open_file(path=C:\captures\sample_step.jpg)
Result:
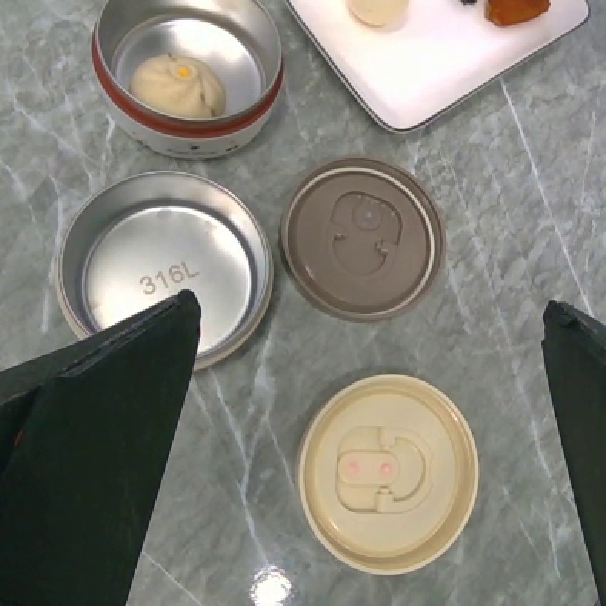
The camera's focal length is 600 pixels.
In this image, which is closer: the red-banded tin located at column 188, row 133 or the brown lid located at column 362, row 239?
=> The red-banded tin
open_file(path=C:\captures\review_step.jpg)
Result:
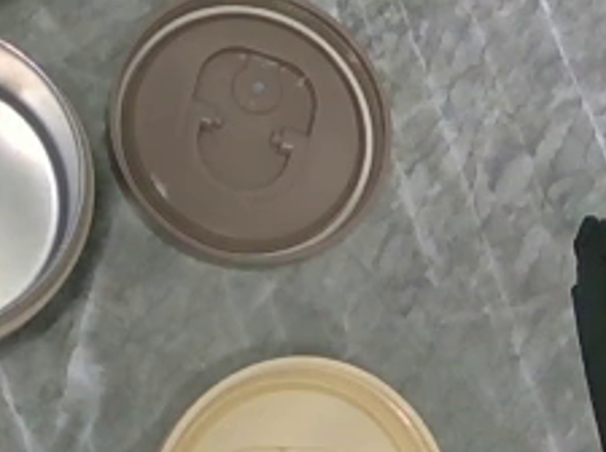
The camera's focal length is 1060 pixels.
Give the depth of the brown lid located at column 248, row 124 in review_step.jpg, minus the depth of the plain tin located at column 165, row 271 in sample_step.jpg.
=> 6 centimetres
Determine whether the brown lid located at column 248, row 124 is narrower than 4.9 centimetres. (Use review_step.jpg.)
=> Nope
